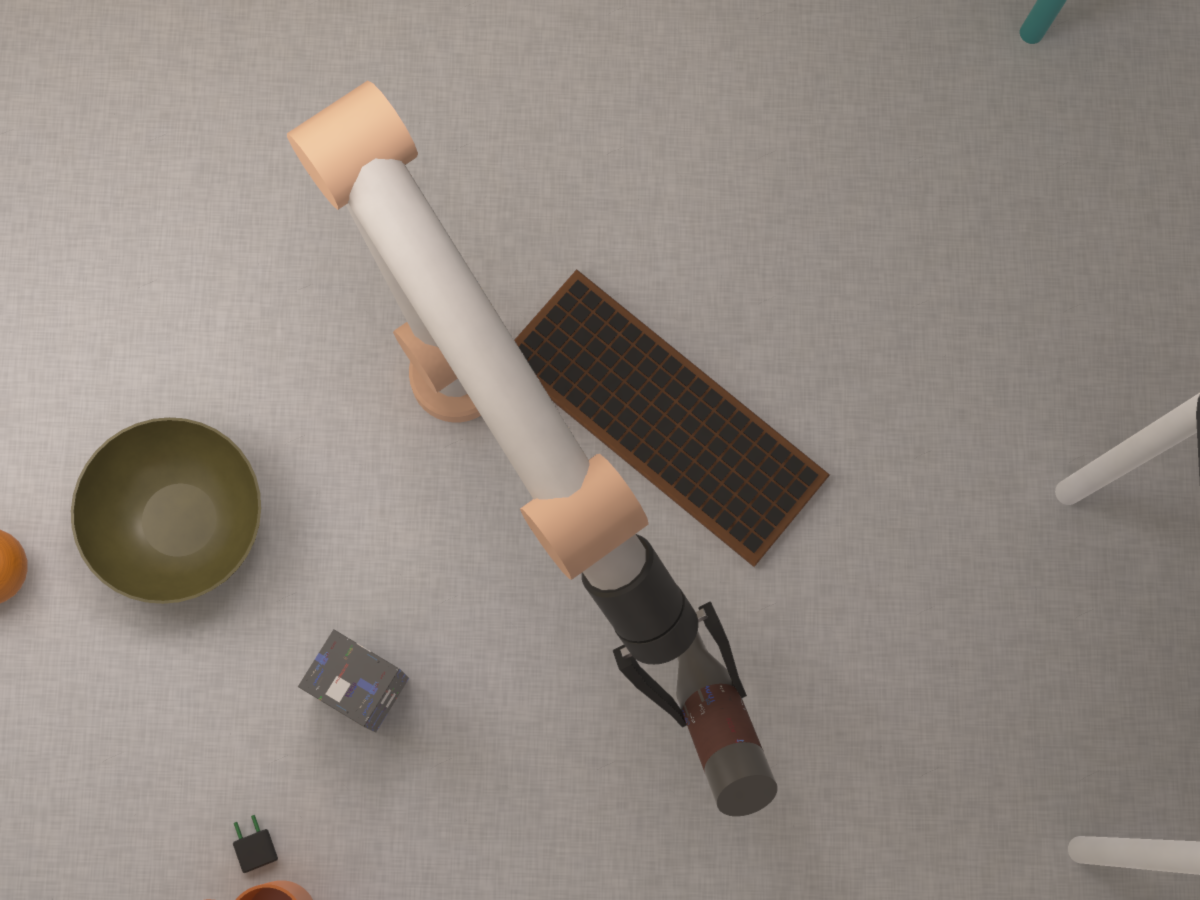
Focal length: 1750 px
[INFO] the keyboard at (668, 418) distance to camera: 190 cm
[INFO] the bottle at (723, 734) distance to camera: 166 cm
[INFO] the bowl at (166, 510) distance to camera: 187 cm
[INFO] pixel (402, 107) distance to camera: 198 cm
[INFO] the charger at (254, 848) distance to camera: 179 cm
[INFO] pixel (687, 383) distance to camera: 190 cm
